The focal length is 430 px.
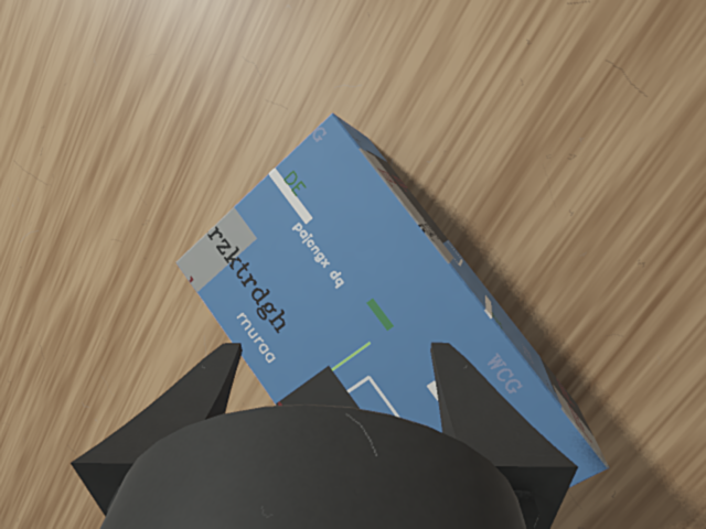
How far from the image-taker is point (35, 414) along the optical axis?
0.376m

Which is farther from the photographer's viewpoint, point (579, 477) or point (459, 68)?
point (459, 68)

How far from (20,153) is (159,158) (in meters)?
0.137

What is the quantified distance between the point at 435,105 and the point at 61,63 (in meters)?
0.289

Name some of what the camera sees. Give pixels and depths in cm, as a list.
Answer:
- box (364, 297): 20.6 cm

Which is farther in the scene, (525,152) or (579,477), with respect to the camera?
(525,152)

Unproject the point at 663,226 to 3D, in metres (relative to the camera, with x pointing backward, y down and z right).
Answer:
(-0.225, -0.020, 0.163)

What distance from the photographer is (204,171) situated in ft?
0.989

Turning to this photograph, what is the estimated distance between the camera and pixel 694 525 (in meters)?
0.235

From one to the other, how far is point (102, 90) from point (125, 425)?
11.94 inches

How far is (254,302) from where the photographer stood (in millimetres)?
224

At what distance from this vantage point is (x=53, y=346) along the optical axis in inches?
14.21

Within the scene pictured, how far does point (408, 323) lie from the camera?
0.201 m

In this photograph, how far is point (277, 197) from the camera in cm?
21.4

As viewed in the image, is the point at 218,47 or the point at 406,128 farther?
the point at 218,47

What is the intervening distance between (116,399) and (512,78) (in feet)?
1.209

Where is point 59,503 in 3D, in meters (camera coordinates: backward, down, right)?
(-0.378, 0.211, -0.260)

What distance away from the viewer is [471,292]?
0.629 feet
